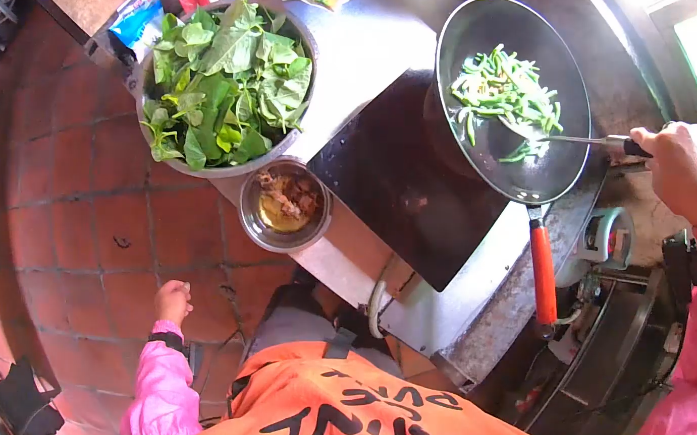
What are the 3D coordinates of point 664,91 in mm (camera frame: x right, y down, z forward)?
(683, -257, 357)

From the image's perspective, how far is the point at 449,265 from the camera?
559mm

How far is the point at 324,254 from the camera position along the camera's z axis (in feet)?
1.976

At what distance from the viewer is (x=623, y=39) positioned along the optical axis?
0.352 metres

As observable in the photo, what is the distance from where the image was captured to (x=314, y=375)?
289 millimetres

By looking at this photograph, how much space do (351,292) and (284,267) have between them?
2.306ft

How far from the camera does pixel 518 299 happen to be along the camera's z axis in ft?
1.964

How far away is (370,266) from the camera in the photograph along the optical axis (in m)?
0.616

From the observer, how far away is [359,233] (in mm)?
604

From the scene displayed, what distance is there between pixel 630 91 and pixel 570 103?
0.640 ft

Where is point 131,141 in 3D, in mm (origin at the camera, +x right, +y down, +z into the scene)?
(-981, -307, 1105)

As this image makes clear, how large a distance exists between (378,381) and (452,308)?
0.400 m

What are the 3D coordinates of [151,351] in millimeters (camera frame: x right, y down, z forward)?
(-308, 213, 378)

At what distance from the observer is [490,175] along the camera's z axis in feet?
1.501

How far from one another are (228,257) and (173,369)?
927 millimetres

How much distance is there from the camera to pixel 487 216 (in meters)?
0.573

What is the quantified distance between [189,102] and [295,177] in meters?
0.240

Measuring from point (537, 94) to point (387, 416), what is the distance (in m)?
0.561
